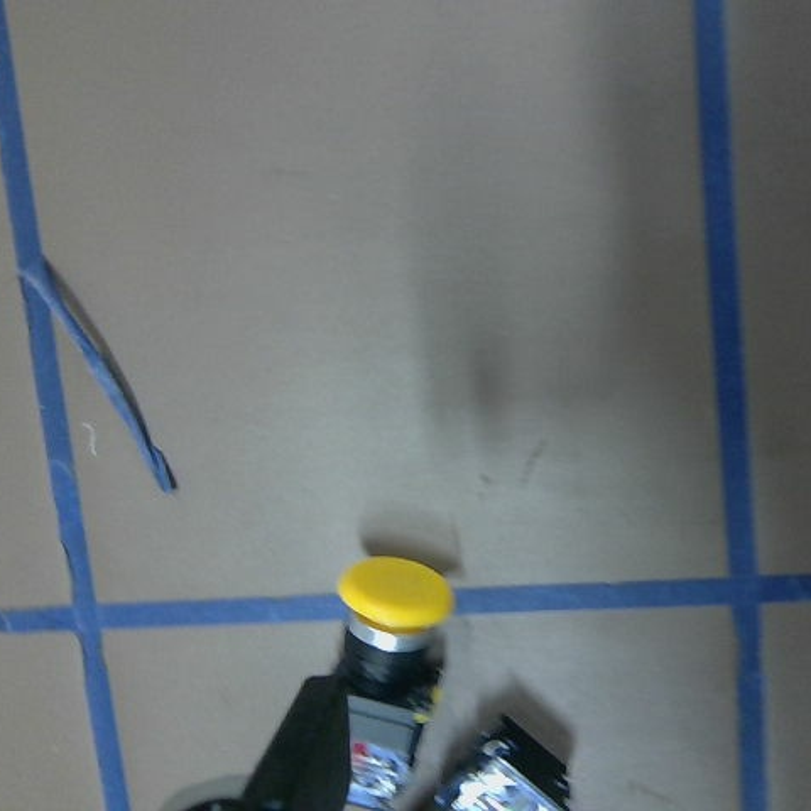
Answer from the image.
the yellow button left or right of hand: Left.
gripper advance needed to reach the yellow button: 3.6 inches.
